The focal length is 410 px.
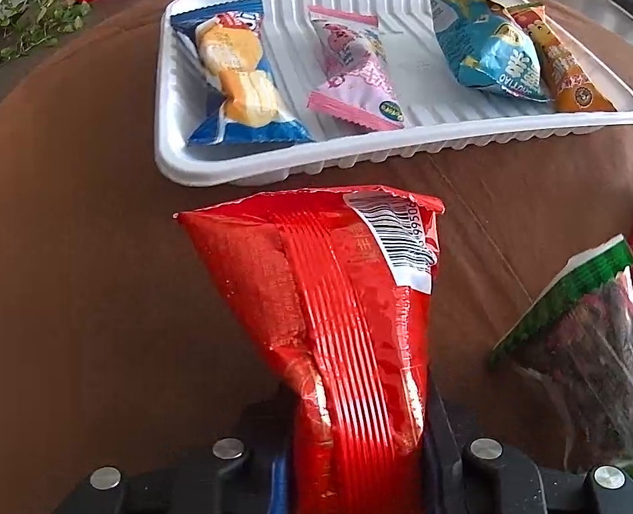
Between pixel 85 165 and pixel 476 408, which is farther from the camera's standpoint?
pixel 85 165

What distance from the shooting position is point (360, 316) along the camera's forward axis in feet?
0.30

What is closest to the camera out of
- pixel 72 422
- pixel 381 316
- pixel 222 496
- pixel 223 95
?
pixel 222 496

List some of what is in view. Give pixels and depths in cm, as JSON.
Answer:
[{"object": "blue biscuit packet", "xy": [236, 71], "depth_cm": 19.7}, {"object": "red snack packet", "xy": [342, 318], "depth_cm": 9.0}, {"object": "white tray", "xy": [413, 83], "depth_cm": 24.4}]

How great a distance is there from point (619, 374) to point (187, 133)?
0.21m

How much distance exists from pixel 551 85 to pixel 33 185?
0.35 meters

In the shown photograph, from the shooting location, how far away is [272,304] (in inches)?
3.64

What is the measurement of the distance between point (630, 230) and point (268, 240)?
0.718 ft

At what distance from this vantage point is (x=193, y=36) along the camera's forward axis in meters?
0.22

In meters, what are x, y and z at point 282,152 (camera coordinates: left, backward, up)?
(0.014, -0.167, 0.043)

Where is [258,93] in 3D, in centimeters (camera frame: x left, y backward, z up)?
(3.1, -19.4, 8.2)

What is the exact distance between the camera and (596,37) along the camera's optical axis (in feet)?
1.08

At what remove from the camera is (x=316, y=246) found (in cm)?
9.7

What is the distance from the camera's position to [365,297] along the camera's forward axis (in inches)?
3.64

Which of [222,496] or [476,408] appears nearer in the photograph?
[222,496]

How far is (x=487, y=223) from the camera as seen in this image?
19.7 cm

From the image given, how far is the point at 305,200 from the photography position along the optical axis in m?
0.11
